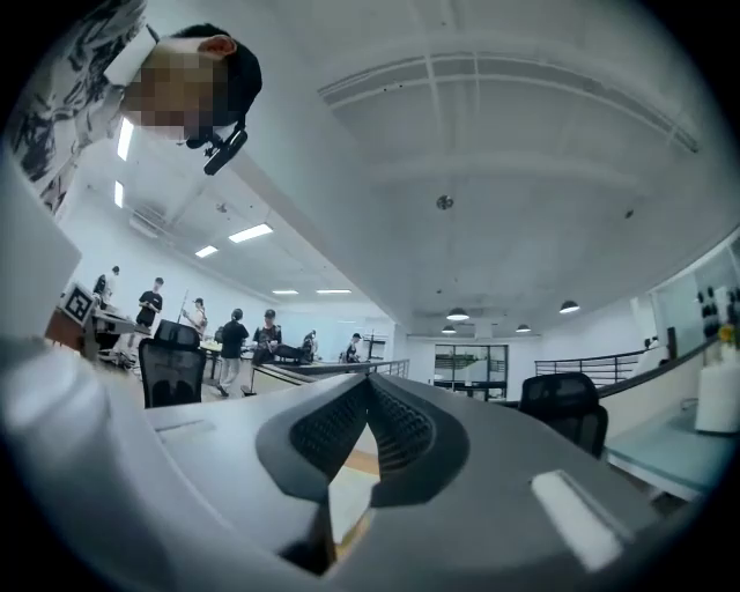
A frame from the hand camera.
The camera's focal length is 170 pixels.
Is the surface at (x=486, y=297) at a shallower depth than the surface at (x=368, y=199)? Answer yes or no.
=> No.
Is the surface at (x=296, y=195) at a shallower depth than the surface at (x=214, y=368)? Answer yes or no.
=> Yes.
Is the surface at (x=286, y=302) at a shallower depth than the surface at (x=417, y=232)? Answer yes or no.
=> No.
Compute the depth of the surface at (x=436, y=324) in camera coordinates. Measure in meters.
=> 6.30 m.
